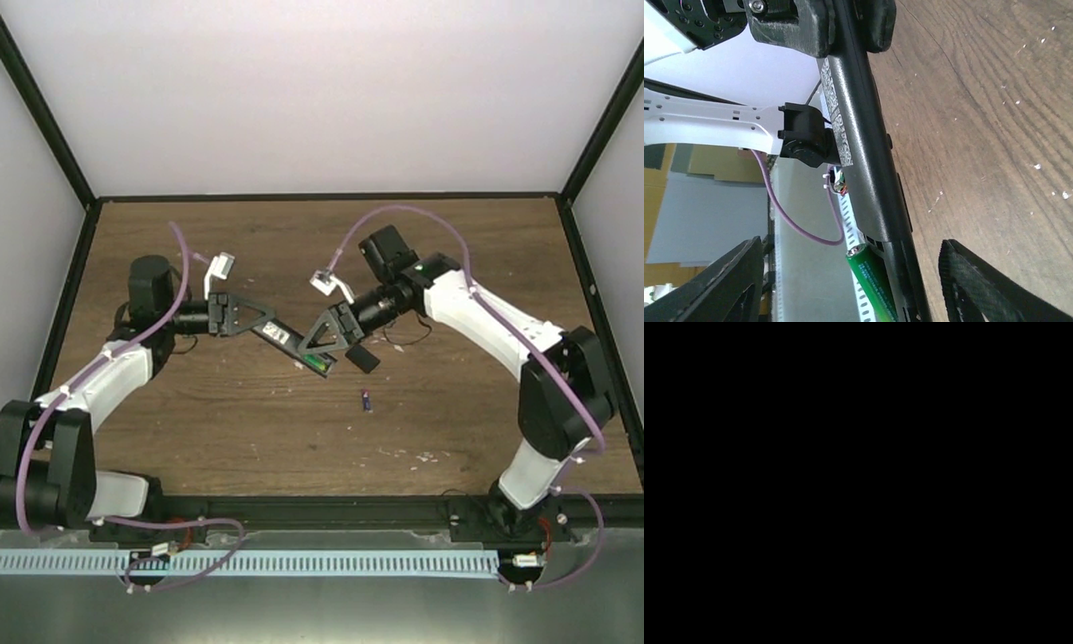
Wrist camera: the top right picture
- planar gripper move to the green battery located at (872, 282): 0.2 inches right, then 0.5 inches down
